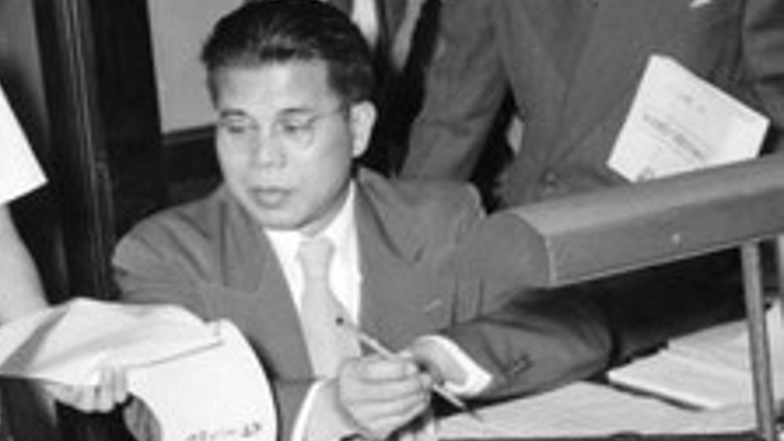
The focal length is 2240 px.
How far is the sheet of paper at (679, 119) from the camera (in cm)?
261.1
